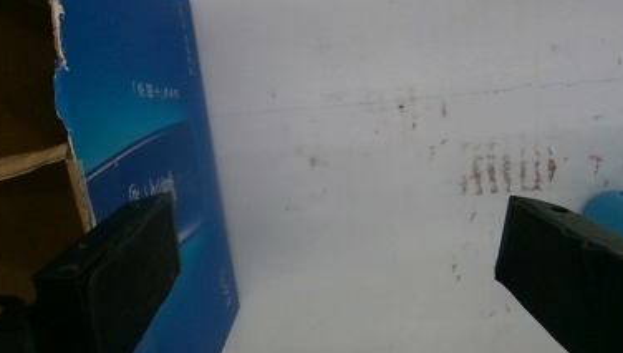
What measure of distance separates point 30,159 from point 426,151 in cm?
24.1

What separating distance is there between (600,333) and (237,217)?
248 mm

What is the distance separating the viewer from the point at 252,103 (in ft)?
0.879

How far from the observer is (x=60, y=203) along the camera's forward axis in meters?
0.230

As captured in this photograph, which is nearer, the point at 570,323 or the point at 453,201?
the point at 570,323

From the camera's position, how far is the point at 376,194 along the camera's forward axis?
0.924 ft

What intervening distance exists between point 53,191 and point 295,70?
0.181 metres

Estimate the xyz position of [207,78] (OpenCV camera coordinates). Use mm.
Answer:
(-77, -72, 264)

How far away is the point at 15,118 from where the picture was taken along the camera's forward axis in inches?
8.11

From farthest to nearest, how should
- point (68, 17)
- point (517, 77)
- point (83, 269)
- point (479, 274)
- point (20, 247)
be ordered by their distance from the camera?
point (479, 274) > point (517, 77) > point (20, 247) > point (68, 17) > point (83, 269)

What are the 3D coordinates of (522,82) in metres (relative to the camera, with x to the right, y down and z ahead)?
(0.152, -0.068, 0.264)

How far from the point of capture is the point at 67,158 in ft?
0.369

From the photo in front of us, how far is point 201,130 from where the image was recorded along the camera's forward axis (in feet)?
0.811

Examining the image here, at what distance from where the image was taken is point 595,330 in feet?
0.211

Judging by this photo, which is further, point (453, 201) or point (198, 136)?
point (453, 201)

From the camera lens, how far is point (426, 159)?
27.6 cm

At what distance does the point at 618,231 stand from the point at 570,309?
9.51 inches

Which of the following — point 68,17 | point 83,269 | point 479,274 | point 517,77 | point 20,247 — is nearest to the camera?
point 83,269

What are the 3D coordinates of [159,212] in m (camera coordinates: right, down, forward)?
(-0.037, 0.009, 0.085)

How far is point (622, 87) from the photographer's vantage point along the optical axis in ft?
0.870

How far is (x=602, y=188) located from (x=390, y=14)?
209 mm

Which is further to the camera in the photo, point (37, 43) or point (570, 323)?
point (37, 43)
